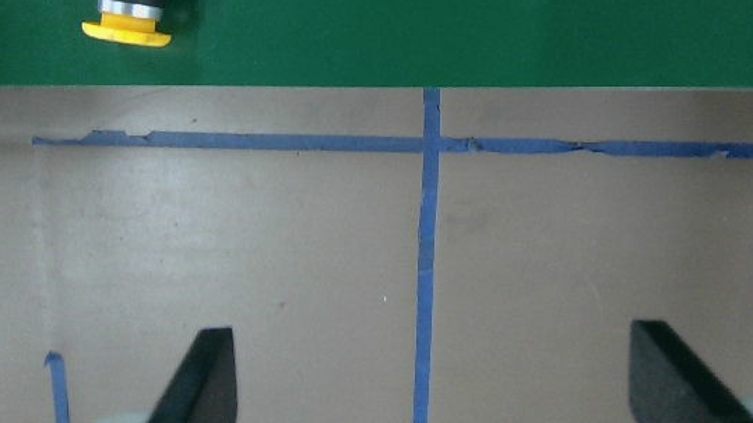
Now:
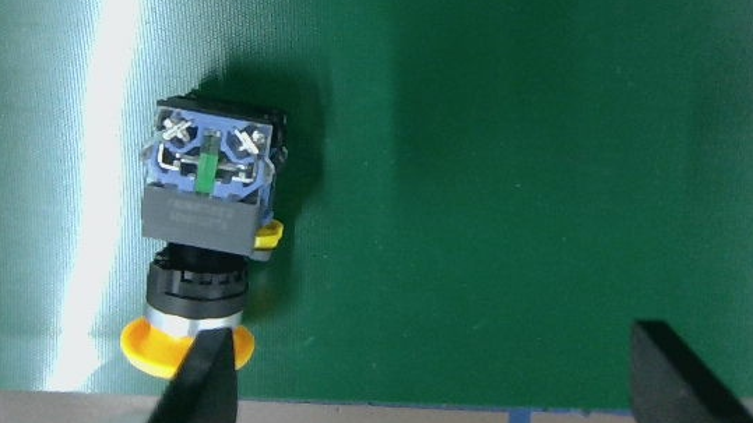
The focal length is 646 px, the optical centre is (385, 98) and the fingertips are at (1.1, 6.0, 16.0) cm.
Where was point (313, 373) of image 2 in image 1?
[215, 70]
